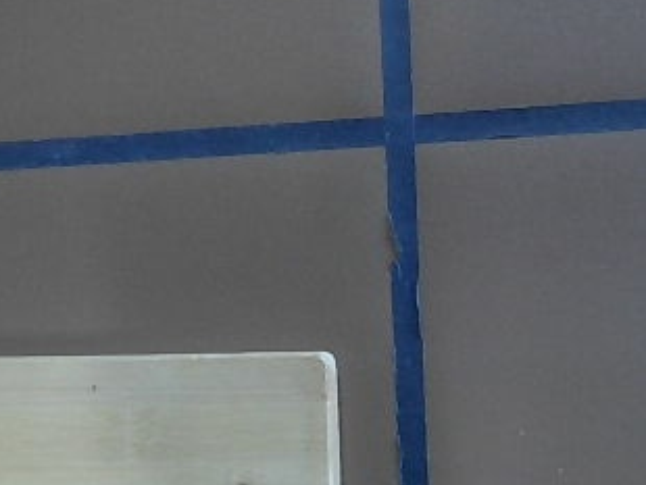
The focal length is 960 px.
So is the spot at [194, 294] further from the camera than 20 centimetres, would you say? Answer yes or no. Answer: yes
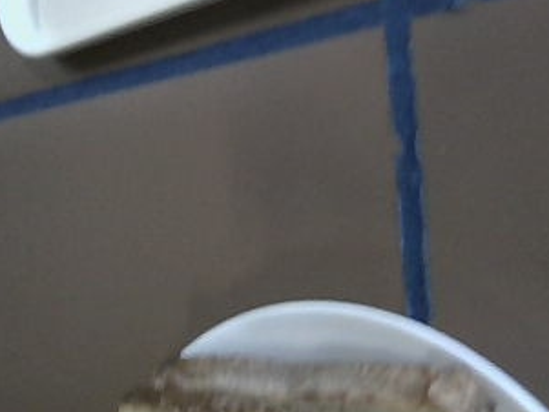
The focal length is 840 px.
So is the spot at [469, 66] further from the camera than 53 centimetres, would you say? Answer yes or no. Answer: no
